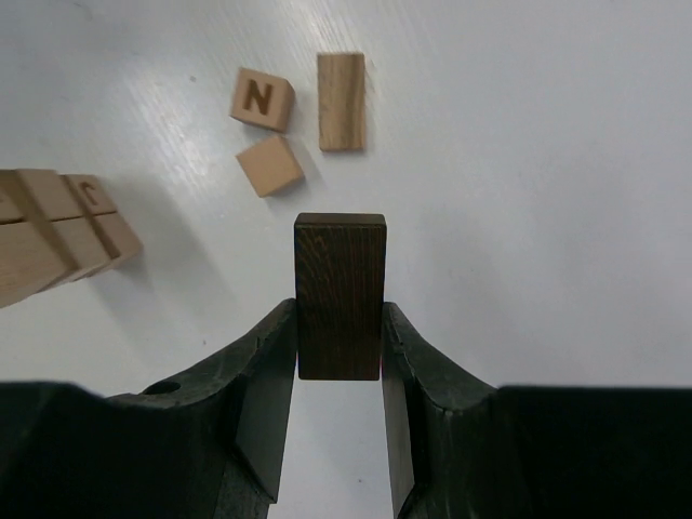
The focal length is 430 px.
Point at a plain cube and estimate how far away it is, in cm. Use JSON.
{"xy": [269, 165], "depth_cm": 26.3}
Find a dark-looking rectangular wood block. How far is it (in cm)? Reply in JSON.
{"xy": [340, 294], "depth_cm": 14.3}
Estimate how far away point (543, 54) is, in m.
0.28
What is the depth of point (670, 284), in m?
0.31
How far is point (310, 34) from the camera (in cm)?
27.6
